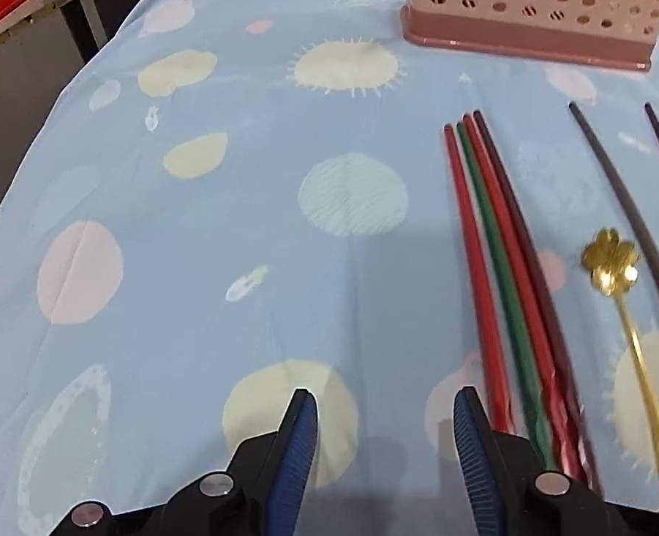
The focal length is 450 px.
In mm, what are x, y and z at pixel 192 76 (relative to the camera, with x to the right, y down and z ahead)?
(-87, -117, 252)

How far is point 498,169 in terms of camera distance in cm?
19.3

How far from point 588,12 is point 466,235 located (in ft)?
0.60

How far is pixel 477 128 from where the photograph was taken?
0.21 metres

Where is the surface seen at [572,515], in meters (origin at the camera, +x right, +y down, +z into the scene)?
(0.041, 0.044, 0.062)

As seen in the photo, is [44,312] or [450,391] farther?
[44,312]

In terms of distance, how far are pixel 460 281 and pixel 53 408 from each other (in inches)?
6.65

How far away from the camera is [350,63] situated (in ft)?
0.81

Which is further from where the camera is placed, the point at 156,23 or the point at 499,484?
the point at 156,23

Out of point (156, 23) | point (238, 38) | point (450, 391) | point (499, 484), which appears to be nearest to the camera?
point (499, 484)

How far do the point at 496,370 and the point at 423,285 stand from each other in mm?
43

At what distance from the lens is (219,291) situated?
172 mm

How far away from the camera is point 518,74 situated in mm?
235

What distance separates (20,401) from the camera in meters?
0.15

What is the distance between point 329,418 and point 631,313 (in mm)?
127

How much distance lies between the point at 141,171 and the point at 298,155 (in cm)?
8.0

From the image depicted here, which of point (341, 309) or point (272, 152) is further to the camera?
point (272, 152)

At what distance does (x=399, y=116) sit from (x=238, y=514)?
0.649 feet

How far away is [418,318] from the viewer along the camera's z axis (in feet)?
0.53

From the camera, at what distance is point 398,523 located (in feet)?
0.40

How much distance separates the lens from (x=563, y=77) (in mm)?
233

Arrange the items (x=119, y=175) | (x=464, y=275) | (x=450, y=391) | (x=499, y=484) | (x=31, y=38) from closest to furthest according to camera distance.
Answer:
(x=499, y=484), (x=450, y=391), (x=464, y=275), (x=119, y=175), (x=31, y=38)

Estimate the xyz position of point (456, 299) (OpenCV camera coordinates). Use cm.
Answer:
(4.7, 1.2, 16.4)
